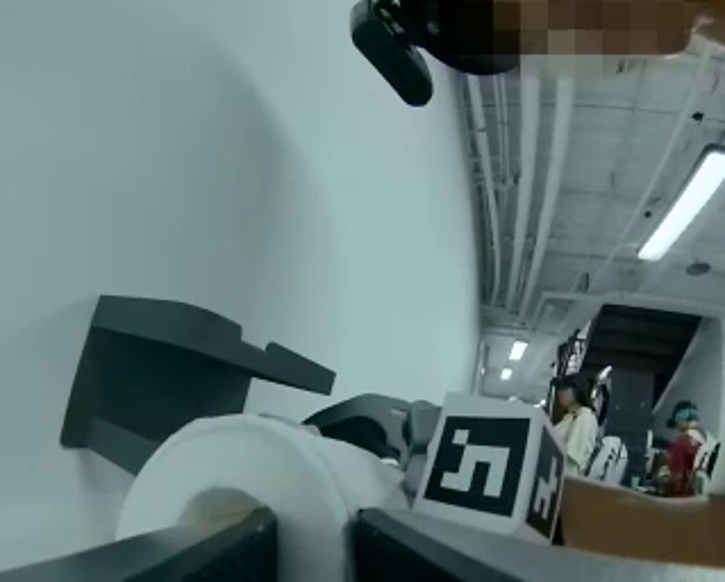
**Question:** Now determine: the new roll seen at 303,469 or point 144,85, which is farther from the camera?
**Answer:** point 144,85

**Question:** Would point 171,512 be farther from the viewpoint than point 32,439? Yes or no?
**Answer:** No

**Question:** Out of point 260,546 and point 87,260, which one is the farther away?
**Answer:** point 87,260

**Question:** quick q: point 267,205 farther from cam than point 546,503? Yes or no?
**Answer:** Yes

